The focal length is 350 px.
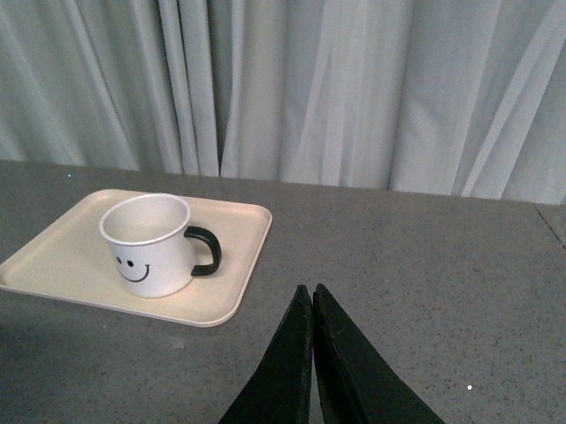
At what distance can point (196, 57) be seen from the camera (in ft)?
1.693

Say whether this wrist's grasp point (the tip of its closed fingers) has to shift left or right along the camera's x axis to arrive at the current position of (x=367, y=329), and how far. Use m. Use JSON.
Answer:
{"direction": "right", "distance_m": 0.079}

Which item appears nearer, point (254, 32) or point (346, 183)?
point (254, 32)

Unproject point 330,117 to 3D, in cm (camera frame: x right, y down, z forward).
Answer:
(7.1, -14.9, 53.4)

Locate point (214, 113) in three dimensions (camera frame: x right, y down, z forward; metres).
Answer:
(-0.112, -0.167, 0.571)

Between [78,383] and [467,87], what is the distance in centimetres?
55.5

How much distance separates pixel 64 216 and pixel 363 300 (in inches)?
17.69

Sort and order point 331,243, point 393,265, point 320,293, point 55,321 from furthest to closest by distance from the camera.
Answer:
point 331,243 > point 393,265 > point 55,321 > point 320,293

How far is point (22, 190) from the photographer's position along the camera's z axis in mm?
617

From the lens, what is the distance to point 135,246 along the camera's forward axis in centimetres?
34.5

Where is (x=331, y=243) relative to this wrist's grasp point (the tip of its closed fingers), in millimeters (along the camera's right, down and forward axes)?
(58, 15, 387)

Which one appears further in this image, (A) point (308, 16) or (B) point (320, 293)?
(A) point (308, 16)

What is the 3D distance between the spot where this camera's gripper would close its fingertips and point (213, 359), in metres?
0.274

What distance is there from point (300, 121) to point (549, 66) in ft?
1.070

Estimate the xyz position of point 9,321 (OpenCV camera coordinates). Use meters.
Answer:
(-0.294, 0.114, 0.375)

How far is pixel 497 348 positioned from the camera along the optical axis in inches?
13.54

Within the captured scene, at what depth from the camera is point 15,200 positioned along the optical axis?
591 mm

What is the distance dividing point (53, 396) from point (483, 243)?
1.725 feet

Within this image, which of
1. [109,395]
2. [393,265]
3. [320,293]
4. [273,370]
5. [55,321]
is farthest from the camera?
[393,265]

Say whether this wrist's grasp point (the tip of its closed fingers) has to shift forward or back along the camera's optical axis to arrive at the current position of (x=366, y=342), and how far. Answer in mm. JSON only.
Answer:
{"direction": "back", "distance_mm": 25}

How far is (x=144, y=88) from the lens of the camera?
1.899 feet

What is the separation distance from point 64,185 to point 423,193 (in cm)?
63.6

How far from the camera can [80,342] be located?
1.159ft

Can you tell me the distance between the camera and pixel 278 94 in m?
0.543

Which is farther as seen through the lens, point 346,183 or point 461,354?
point 346,183

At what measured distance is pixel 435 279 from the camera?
0.426m

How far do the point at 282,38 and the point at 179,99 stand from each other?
0.187 meters
